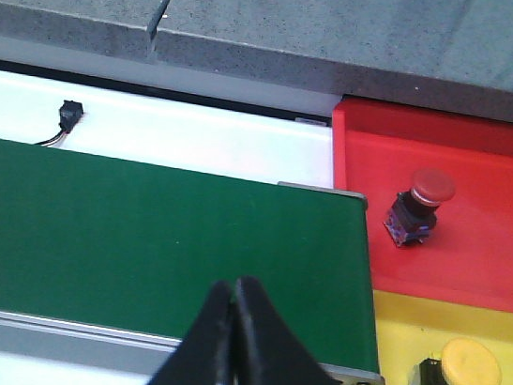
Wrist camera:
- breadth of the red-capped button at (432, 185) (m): 0.034
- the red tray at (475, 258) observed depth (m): 0.435
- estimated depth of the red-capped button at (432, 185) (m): 0.390
